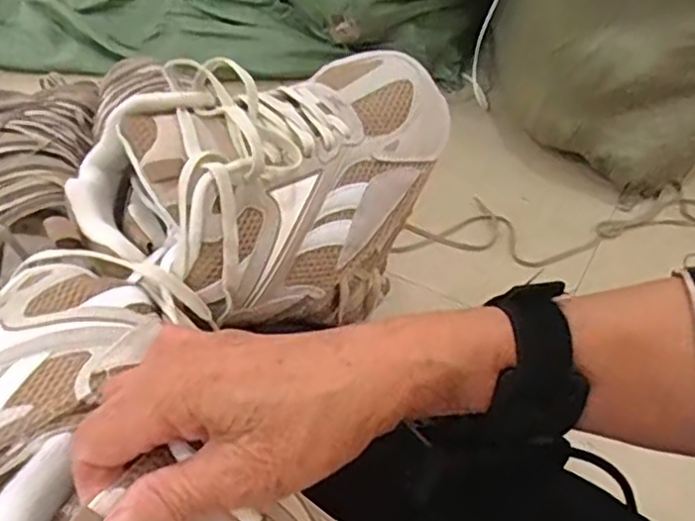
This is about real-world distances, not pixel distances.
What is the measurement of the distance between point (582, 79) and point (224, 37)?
2.494 feet

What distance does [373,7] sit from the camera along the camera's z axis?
4.065 feet

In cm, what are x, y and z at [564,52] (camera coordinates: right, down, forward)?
(30.6, -29.3, 96.1)

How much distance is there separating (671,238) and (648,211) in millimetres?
53

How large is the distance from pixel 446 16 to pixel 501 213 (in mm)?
411

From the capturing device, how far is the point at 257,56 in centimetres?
137.5

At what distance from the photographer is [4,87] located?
1.274 meters

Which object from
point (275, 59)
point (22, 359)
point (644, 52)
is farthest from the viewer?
point (275, 59)

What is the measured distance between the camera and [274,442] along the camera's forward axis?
0.227m

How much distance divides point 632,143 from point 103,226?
2.834 feet

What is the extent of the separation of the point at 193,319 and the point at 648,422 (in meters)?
0.222

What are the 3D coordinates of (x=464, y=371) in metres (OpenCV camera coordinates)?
(0.042, 0.040, 0.243)

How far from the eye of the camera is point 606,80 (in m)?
0.957

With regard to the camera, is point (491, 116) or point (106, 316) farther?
point (491, 116)

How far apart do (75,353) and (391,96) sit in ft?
0.789

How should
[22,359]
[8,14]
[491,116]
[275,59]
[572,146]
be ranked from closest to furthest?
[22,359], [572,146], [491,116], [275,59], [8,14]

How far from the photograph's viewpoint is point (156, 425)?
9.21 inches

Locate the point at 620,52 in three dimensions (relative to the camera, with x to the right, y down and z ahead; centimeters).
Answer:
(36.8, -28.2, 92.0)

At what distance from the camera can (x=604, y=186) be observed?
1.091 meters

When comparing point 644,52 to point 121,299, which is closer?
point 121,299

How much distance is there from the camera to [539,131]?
3.601ft

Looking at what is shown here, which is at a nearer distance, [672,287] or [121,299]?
[672,287]

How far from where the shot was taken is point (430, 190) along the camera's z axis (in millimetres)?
1071
